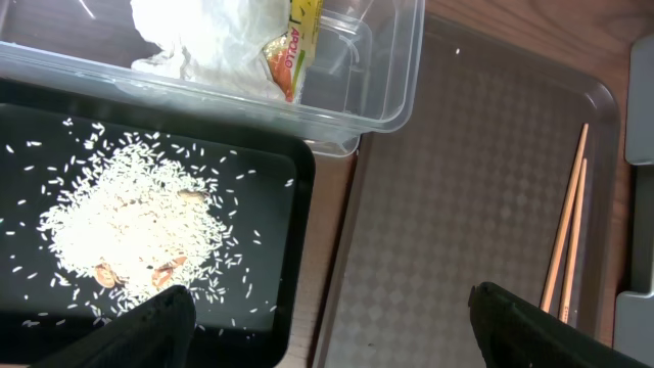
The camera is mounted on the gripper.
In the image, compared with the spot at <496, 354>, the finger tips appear higher.
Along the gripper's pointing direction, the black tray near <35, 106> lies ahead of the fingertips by 19.3 centimeters.
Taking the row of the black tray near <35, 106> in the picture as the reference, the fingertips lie below it.
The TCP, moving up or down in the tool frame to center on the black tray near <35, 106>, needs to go 1.2 centimeters up.
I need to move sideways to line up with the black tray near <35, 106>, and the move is 23.6 centimeters to the left.
